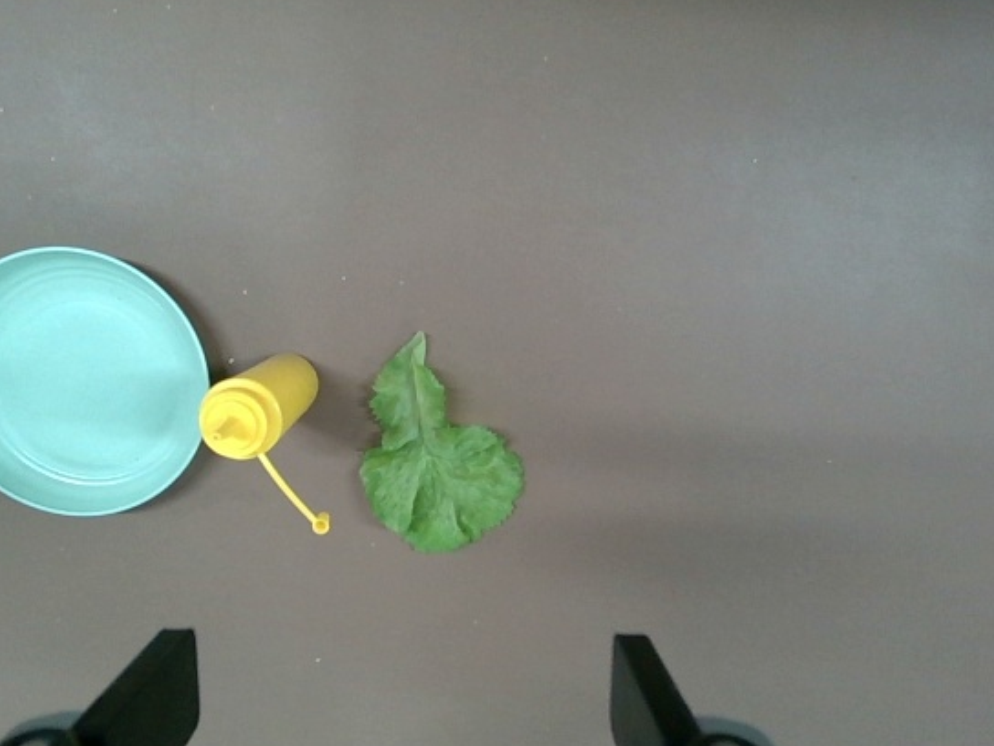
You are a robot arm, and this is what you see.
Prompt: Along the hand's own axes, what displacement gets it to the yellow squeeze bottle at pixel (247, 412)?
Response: 4.1 inches to the left, 0.9 inches up, 9.1 inches forward

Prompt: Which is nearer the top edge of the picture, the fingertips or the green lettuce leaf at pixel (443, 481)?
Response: The green lettuce leaf at pixel (443, 481)

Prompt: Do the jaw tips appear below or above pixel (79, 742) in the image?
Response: Above

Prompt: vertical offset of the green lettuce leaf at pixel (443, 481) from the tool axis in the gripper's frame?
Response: 2.1 inches down

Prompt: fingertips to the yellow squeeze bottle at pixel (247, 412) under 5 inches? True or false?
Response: False

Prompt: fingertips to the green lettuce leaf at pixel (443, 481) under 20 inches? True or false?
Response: True

